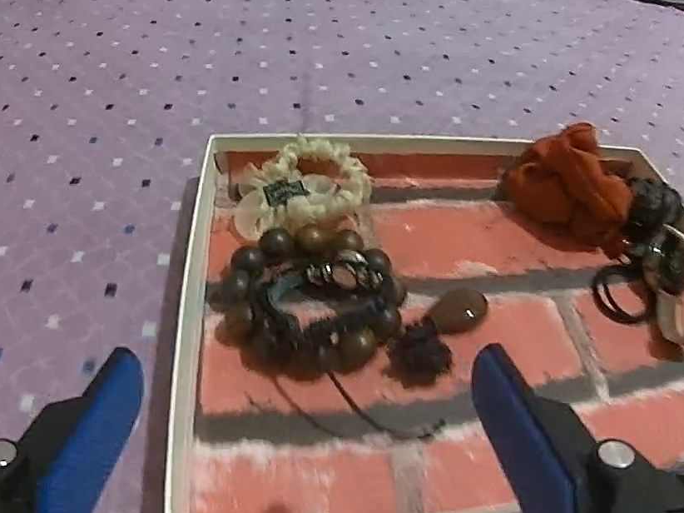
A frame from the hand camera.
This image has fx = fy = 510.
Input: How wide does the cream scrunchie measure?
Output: 7.8 cm
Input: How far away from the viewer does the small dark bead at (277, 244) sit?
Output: 27.5 cm
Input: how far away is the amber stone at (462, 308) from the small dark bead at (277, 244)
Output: 10.4 cm
